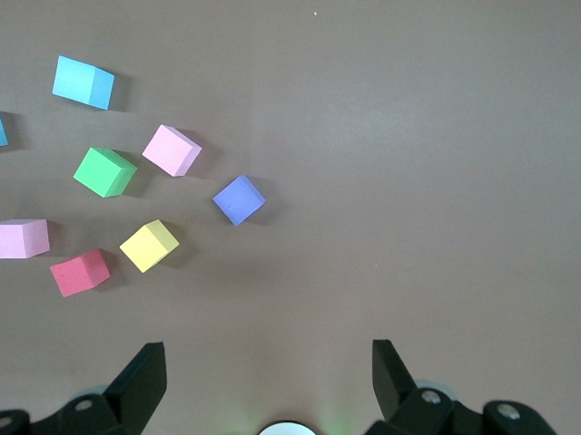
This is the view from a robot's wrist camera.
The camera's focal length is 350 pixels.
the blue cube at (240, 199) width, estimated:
6.4 cm
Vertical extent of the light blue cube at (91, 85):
6.1 cm
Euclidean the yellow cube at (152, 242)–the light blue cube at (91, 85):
26.8 cm
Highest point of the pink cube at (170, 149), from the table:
6.0 cm
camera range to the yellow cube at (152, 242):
58.9 cm
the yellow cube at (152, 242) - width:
7.9 cm
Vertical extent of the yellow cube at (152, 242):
6.3 cm
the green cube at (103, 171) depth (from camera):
57.0 cm
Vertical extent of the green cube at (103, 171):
6.5 cm
